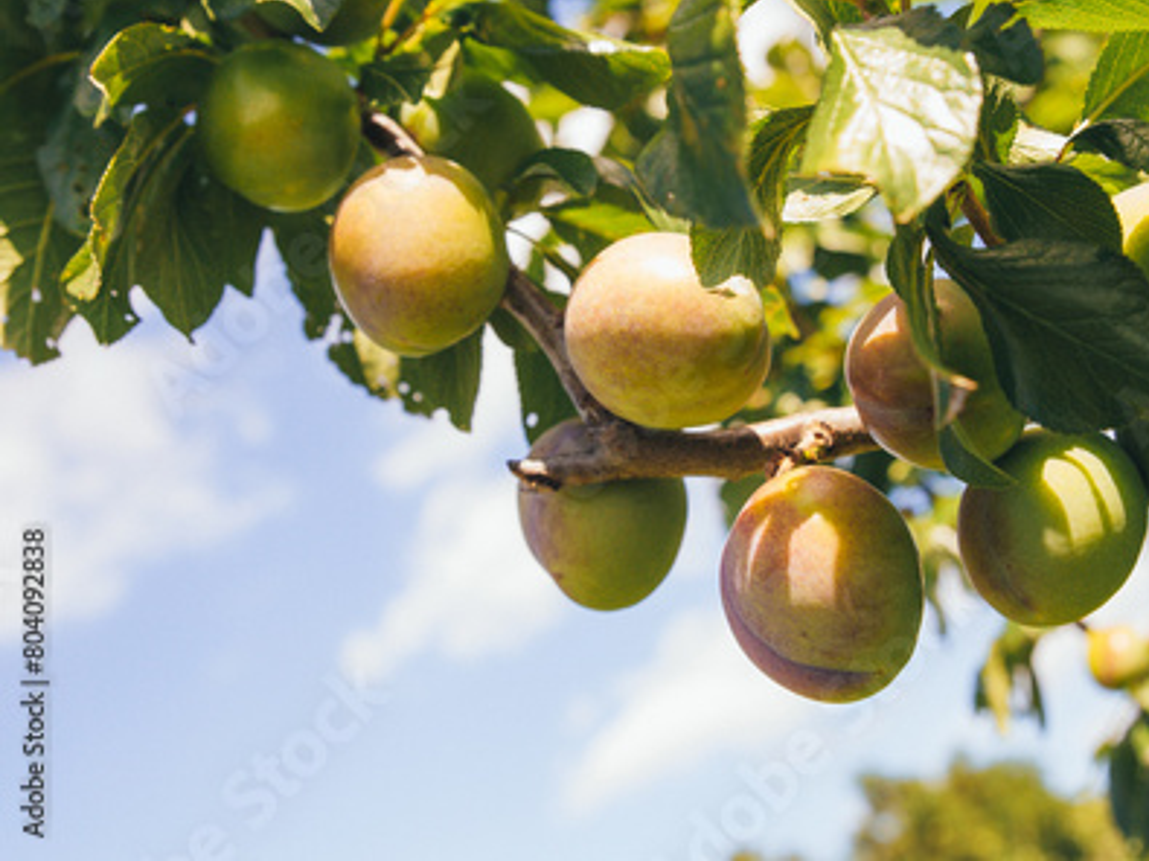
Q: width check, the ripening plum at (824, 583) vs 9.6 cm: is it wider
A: No
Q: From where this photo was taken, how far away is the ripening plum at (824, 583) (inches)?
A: 14.6 in
